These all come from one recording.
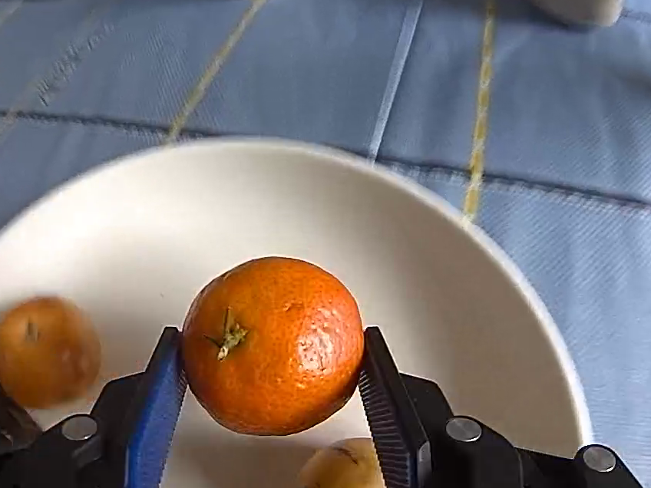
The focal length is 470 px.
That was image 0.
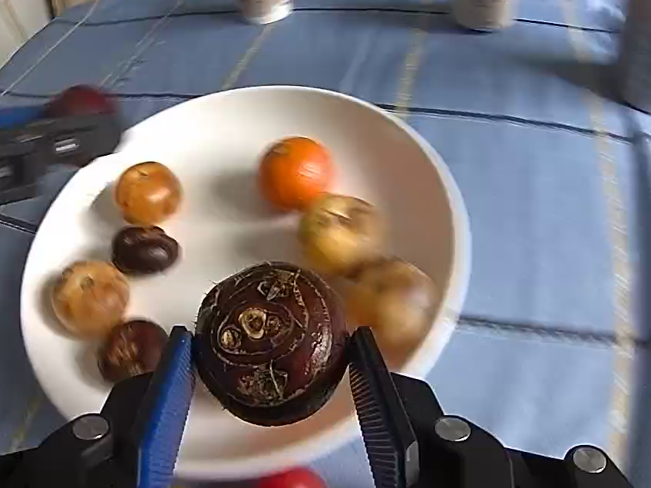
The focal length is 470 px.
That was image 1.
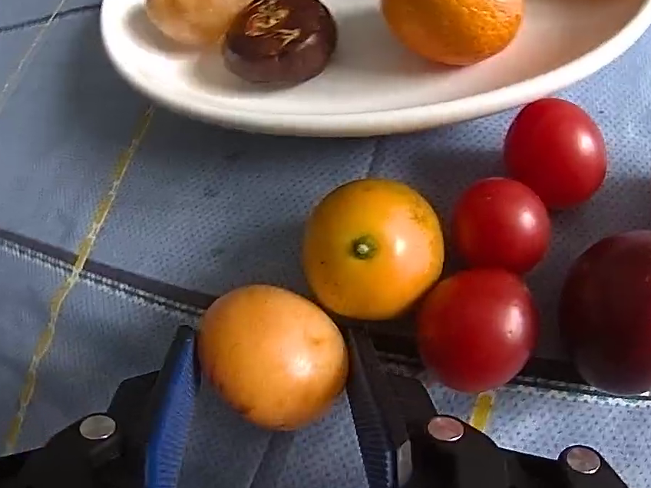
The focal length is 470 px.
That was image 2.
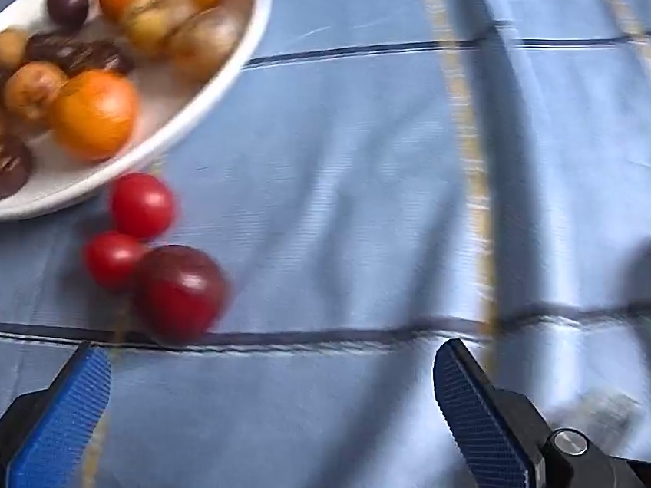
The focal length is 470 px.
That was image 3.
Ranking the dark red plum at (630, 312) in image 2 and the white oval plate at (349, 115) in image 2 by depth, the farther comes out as the white oval plate.
